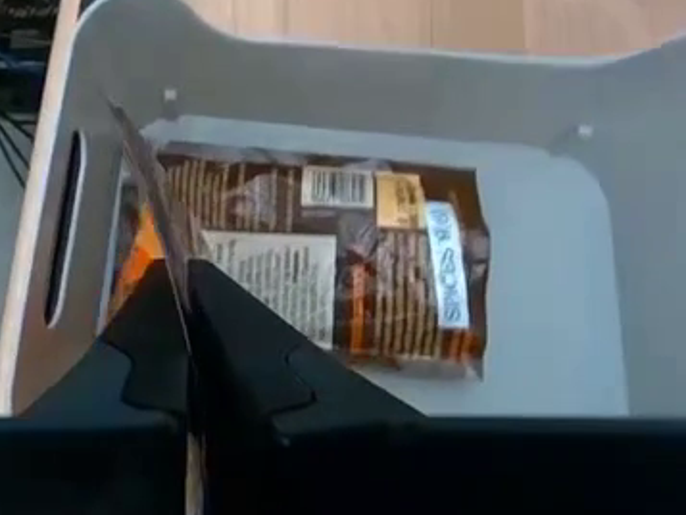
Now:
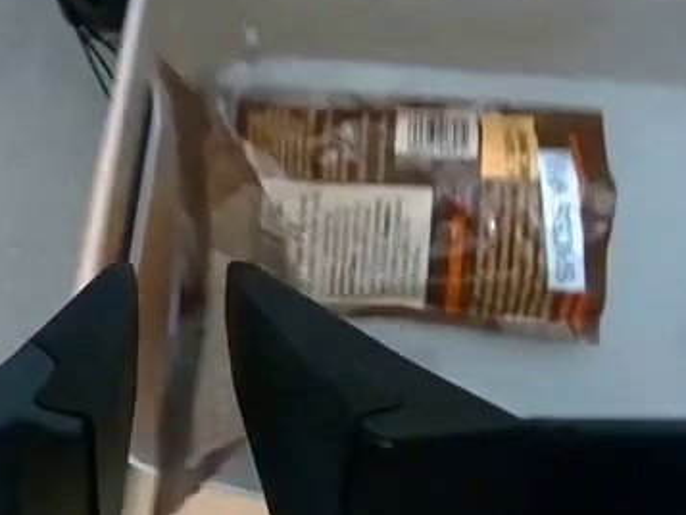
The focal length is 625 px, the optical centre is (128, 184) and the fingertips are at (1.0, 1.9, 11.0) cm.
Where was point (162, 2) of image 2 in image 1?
[90, 52]
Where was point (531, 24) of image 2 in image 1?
[411, 90]
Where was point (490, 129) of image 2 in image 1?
[384, 183]
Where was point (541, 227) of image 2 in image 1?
[430, 270]
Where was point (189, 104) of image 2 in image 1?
[111, 157]
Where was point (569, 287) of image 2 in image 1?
[456, 325]
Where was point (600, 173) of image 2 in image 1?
[476, 222]
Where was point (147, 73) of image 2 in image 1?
[74, 121]
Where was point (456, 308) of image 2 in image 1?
[359, 349]
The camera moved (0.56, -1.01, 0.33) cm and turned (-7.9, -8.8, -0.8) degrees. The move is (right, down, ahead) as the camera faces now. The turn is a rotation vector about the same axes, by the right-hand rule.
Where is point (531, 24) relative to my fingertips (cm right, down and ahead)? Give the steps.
Match in image 1: (411, 90)
Lens distortion: small
Corrected for the turn = (411, 90) rotated by (7.9, 8.8, 0.8) degrees = (551, -8)
Parallax in y = -8 - 24 = -32 px
Pixels from centre = -8 - 184 = -192 px
Depth = (focal length × move down - pixels from centre × move ahead) / parallax = (625 × (-1.01) - (-192) × 0.33) / (-32) = (-631.25 - (-63.36)) / (-32) = -567.89 / (-32) = 17.7 cm
Right of the camera = (x - centre x) × depth / focal length = (531 - 128) × 17.7 / 625 = 11.4 cm
Down from the camera = (y - centre y) × depth / focal length = (24 - 184) × 17.7 / 625 = -4.5 cm
From the fingertips = (right, down, depth) - fingertips = (11.4, -4.5, 17.7) - (1.0, 1.9, 11.0) = (10.4, -6.4, 6.7) cm
Between the fingers? no
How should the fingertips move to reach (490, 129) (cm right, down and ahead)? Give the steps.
Match in image 1: (384, 183)
Lens distortion: small
Corrected for the turn = (384, 183) rotated by (7.9, 8.8, 0.8) degrees = (509, 97)
Parallax in y = 97 - 129 = -32 px
Pixels from centre = 97 - 184 = -87 px
Depth = (focal length × move down - pixels from centre × move ahead) / parallax = (625 × (-1.01) - (-87) × 0.33) / (-32) = (-631.25 - (-28.71)) / (-32) = -602.54 / (-32) = 18.8 cm
Right of the camera = (x - centre x) × depth / focal length = (490 - 128) × 18.8 / 625 = 10.9 cm
Down from the camera = (y - centre y) × depth / focal length = (129 - 184) × 18.8 / 625 = -1.7 cm
From the fingertips = (right, down, depth) - fingertips = (10.9, -1.7, 18.8) - (1.0, 1.9, 11.0) = (9.9, -3.6, 7.8) cm
Between the fingers? no
